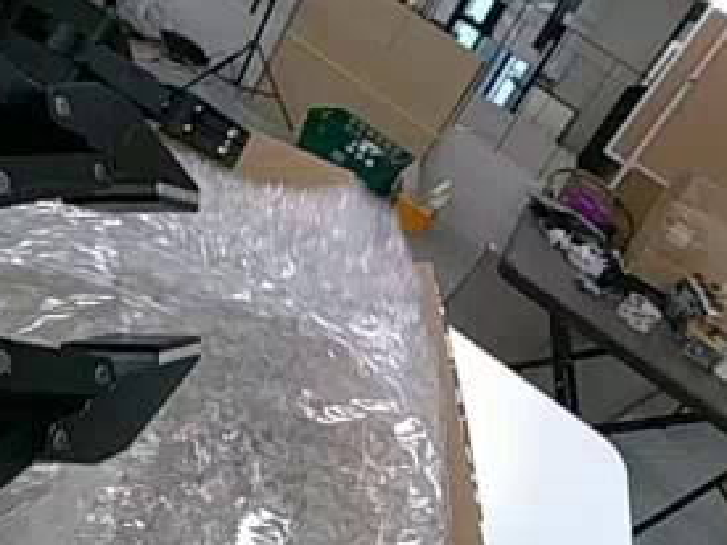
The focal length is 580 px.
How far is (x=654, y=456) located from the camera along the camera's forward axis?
2.43 metres

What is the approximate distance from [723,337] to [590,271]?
16.34 inches

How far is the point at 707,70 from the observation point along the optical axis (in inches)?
109.06

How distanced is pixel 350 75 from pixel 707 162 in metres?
2.08

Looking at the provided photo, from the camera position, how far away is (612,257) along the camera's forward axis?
150.7 cm

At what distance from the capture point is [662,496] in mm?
2204

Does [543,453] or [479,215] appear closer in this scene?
[543,453]

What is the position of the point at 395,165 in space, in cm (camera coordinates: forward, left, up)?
(319.8, -18.4, 59.7)

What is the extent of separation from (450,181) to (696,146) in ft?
4.53

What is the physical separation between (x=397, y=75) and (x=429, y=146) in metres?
0.45

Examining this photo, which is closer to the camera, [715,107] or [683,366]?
[683,366]

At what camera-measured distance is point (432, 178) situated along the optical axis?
3.49 m

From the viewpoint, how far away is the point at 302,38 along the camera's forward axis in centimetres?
344.3

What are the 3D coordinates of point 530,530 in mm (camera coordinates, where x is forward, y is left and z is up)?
(473, -141, -219)

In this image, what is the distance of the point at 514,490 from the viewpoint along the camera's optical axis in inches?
19.84

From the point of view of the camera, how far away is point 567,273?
135.0 cm

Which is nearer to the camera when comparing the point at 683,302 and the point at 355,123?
the point at 683,302

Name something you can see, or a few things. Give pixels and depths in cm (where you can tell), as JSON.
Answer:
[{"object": "green crate", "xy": [352, 146], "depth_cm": 324.3}, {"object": "tripod", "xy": [252, 72]}]
